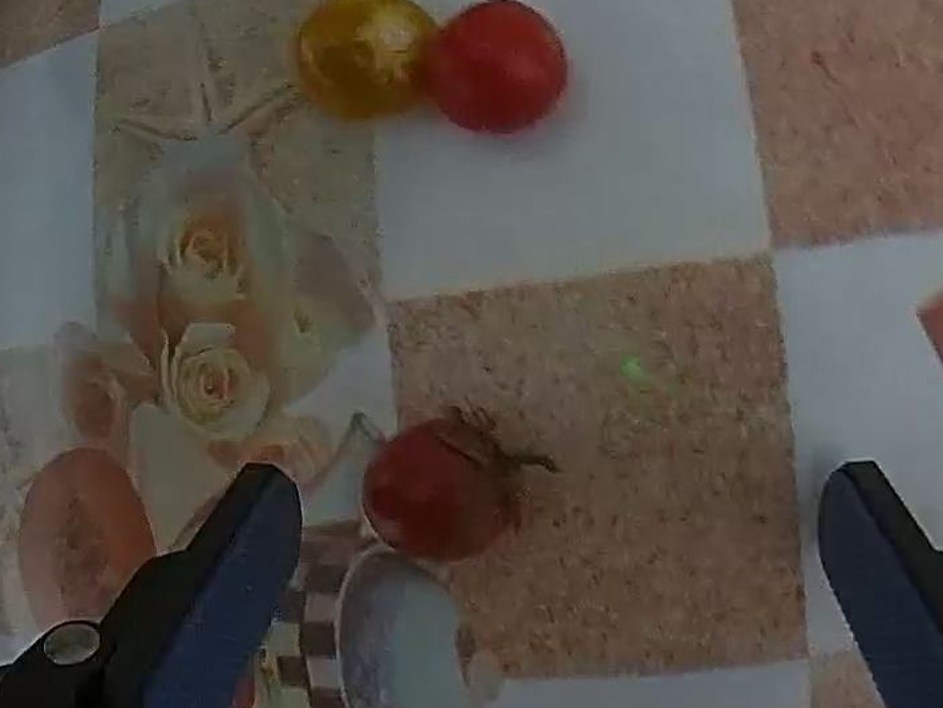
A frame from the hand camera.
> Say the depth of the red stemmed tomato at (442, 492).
4.5 in.
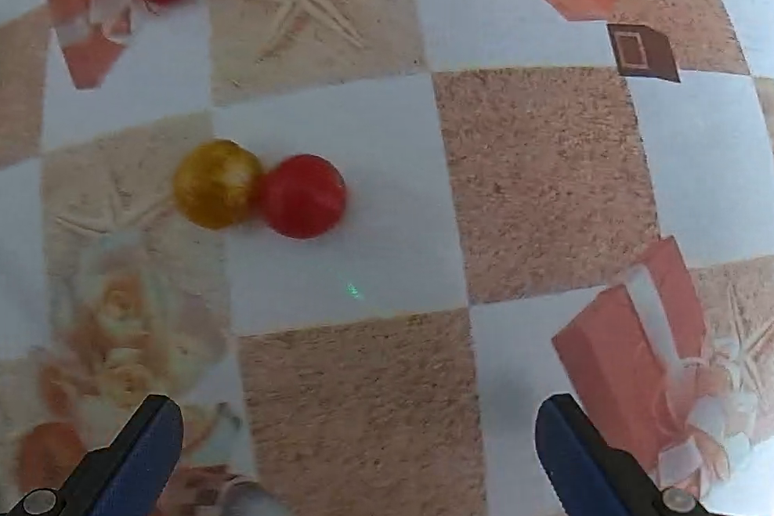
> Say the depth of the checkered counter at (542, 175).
5.0 in.
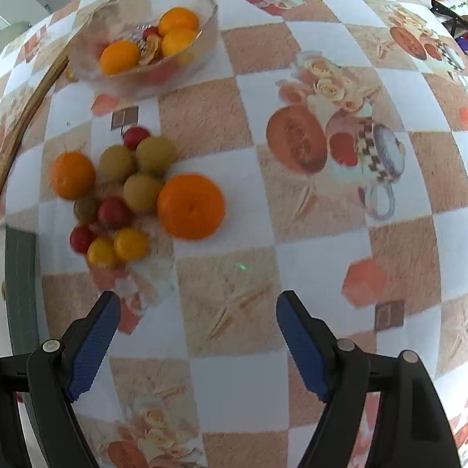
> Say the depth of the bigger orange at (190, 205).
5.1 in.
